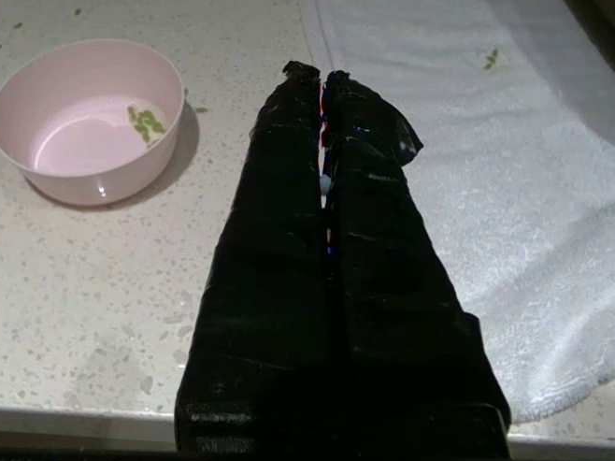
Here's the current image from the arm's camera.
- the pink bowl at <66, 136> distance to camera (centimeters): 41
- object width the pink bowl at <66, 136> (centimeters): 12
